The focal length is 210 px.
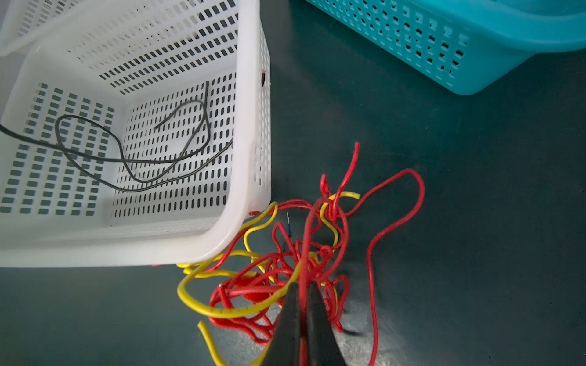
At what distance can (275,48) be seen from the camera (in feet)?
0.916

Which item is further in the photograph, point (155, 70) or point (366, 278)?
point (155, 70)

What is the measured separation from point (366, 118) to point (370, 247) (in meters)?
0.121

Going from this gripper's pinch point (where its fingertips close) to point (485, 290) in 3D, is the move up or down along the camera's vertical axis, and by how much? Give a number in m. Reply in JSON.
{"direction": "down", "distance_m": 0.028}

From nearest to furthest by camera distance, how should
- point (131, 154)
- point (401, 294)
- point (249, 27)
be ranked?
point (249, 27) < point (401, 294) < point (131, 154)

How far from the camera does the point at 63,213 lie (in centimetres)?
26.6

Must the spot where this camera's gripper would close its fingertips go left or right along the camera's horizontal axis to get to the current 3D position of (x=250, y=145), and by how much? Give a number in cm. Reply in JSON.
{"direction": "left", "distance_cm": 3.1}

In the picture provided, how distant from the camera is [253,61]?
14.0 centimetres

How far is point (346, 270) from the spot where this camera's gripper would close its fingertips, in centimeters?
10.6

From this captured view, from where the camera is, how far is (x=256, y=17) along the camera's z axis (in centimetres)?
14.9

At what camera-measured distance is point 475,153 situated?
17.7cm

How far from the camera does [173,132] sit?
0.981 ft

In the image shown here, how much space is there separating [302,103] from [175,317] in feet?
0.902

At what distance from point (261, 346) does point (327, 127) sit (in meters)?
0.217

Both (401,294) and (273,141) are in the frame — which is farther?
(273,141)

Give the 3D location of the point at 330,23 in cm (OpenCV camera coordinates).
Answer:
(3.9, -18.3, 25.9)

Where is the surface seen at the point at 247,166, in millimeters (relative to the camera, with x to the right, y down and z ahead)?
(-31, -7, 123)

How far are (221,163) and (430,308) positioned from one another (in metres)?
0.248

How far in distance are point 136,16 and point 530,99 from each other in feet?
1.341

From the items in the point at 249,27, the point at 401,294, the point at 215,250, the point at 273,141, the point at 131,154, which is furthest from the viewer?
the point at 131,154

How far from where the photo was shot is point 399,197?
0.188 metres

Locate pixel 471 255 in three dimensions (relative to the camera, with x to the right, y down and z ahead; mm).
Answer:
(135, 57, 162)

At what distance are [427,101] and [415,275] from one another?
150mm

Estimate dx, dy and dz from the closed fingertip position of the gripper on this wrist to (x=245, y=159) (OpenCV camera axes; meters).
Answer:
(-0.033, -0.061, 0.029)

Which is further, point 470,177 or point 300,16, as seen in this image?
point 300,16

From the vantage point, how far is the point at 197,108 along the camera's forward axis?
294 millimetres

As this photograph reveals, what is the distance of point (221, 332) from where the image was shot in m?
0.212
